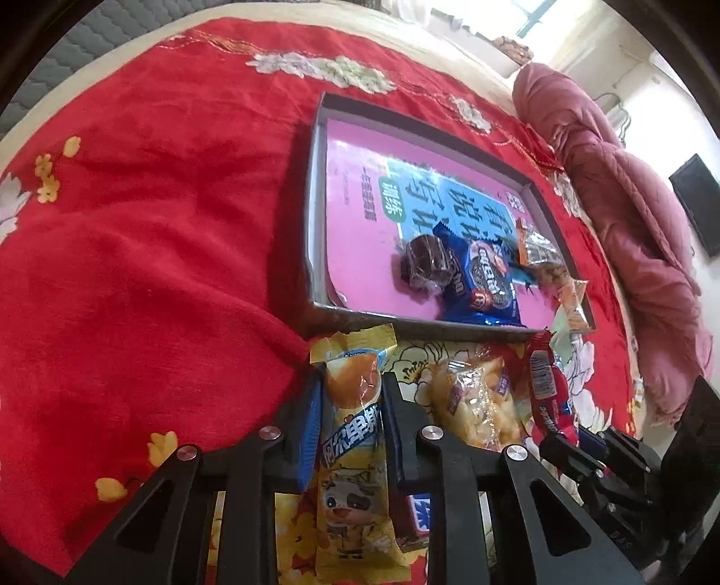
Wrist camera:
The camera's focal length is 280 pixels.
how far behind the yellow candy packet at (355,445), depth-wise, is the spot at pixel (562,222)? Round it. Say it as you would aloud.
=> Twenty-seven centimetres
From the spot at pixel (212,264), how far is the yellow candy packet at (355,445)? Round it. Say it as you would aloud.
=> Eleven centimetres
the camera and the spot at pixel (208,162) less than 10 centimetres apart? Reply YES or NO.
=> NO
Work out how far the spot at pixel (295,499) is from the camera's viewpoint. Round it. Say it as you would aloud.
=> Ten centimetres
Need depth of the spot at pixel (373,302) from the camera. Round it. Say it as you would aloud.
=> Sixteen centimetres
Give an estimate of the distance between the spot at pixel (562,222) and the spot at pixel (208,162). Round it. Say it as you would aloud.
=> Fifty centimetres
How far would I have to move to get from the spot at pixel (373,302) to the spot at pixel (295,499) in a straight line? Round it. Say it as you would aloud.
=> Eleven centimetres
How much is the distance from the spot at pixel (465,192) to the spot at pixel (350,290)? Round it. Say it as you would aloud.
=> Nineteen centimetres
